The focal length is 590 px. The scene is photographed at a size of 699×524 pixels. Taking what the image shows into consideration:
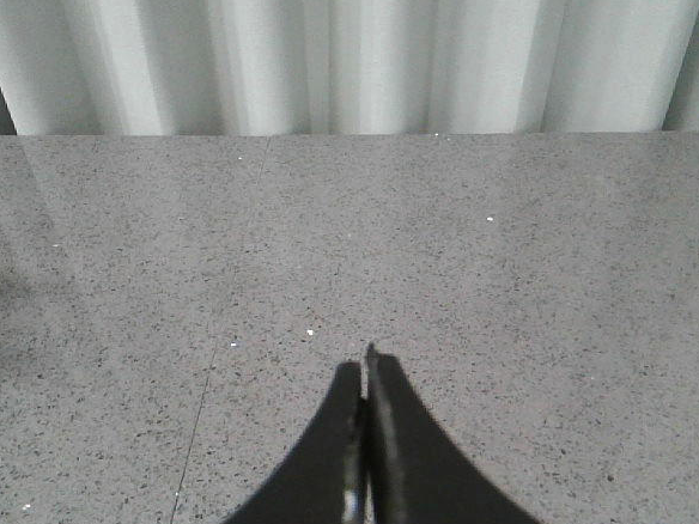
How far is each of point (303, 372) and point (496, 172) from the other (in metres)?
0.308

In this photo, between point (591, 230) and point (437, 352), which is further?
point (591, 230)

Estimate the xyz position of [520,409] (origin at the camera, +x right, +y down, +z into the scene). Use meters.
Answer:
(0.105, 0.091, 0.368)

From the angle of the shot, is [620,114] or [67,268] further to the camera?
[620,114]

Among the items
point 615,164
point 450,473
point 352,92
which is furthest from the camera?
point 352,92

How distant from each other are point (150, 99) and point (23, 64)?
131 millimetres

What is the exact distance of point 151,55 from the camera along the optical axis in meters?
0.597

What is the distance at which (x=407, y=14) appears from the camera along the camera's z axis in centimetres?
58.5

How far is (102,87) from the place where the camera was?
25.60 inches

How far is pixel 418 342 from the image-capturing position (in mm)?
410

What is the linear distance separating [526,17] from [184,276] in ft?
1.369

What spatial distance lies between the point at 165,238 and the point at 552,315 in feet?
1.043

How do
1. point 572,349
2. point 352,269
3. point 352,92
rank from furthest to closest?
point 352,92 → point 352,269 → point 572,349

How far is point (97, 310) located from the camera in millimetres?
437

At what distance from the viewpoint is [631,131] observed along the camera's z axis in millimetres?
676

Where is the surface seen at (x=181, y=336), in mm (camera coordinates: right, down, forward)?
(-117, 52, 417)

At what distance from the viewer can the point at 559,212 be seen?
531 mm

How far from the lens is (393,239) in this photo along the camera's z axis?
50.1 centimetres

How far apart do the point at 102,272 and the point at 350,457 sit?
0.436 meters

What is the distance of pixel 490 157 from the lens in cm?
61.0

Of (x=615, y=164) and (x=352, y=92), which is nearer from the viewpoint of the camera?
(x=615, y=164)

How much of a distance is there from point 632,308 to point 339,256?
0.225m

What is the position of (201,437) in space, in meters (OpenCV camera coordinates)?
(-0.087, 0.103, 0.354)
